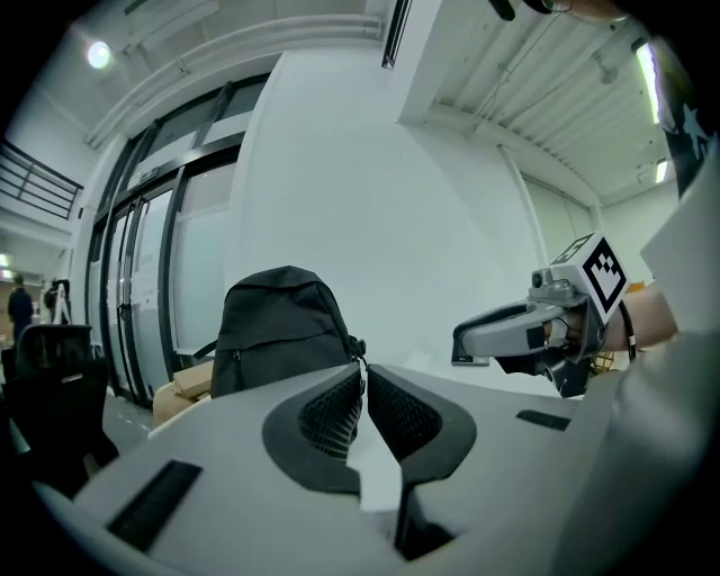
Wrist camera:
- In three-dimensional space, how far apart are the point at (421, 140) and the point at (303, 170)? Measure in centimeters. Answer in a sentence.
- A string stretched from the point at (421, 140) to the point at (303, 170) would measure 90.2 centimeters.
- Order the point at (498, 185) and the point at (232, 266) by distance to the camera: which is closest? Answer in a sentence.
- Comparing the point at (498, 185) and the point at (232, 266), the smaller distance from the camera belongs to the point at (232, 266).
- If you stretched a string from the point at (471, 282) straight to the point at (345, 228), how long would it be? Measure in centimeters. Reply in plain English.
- Straight-line distance, the point at (471, 282) to the point at (345, 228): 82.6 centimeters.
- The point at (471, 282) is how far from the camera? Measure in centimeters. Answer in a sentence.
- As far as I can tell, the point at (471, 282) is 94.5 centimeters from the camera.
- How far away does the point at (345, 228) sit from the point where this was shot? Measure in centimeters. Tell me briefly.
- The depth of the point at (345, 228) is 89.4 centimeters.
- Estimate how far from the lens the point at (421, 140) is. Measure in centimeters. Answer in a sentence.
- Seen from the camera, the point at (421, 140) lies at a depth of 99.9 centimeters.
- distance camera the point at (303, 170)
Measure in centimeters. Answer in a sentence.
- The camera sees the point at (303, 170) at a depth of 90.0 centimeters.
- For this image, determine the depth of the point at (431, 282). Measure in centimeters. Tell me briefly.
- The point at (431, 282) is at a depth of 91.6 centimeters.
